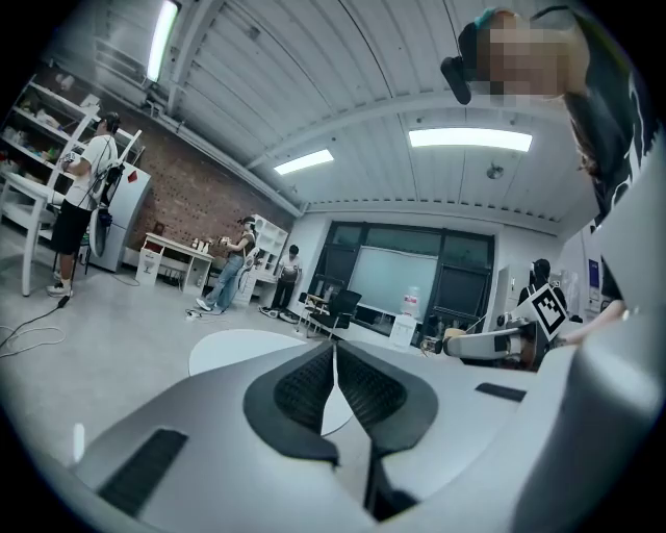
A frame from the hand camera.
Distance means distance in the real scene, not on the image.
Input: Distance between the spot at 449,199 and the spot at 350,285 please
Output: 8.4 feet
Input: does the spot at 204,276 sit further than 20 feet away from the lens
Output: nope
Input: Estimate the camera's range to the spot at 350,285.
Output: 11.2 feet
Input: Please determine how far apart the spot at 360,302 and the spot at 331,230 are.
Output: 6.5 feet
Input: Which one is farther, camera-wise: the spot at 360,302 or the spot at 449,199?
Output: the spot at 360,302
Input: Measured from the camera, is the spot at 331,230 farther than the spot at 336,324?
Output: yep
